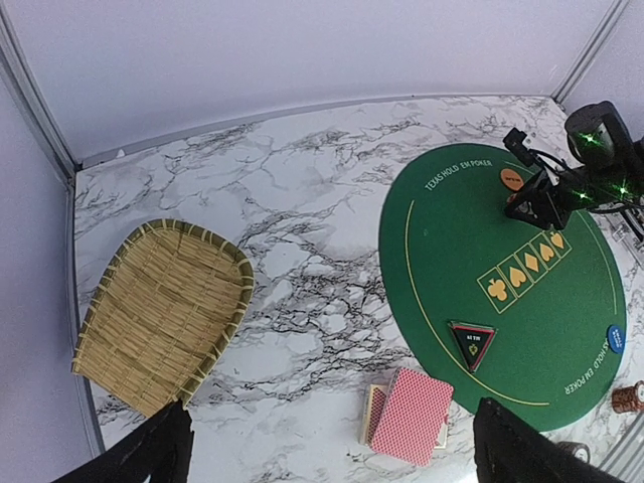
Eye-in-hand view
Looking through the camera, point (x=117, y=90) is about 14.7 in away.
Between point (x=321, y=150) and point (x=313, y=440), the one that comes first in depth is point (x=313, y=440).
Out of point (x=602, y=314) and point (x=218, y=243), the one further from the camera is point (x=602, y=314).
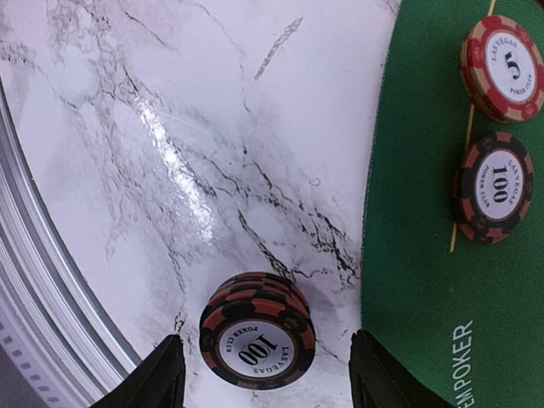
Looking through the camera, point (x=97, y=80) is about 3.8 in away.
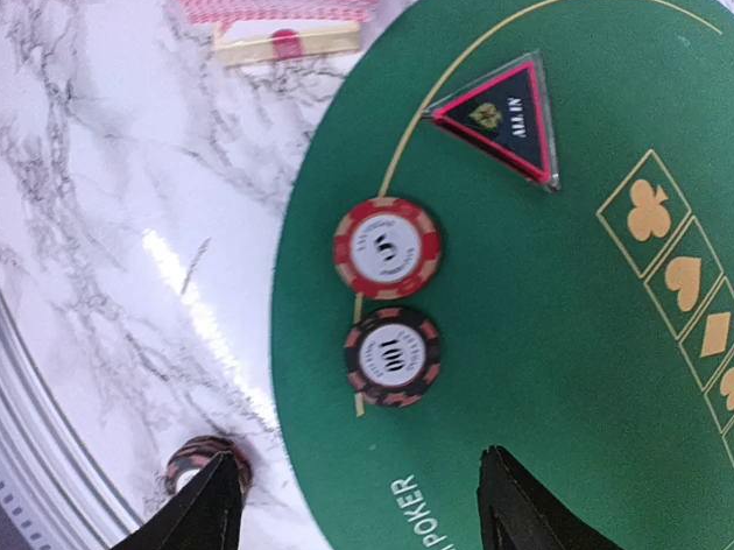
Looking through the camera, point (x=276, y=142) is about 6.6 in away.
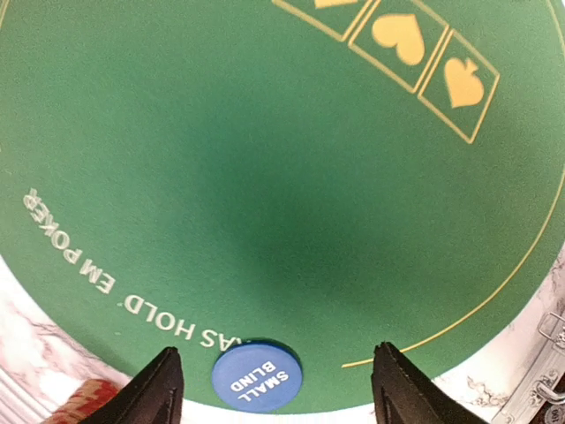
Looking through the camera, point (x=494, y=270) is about 6.1 in away.
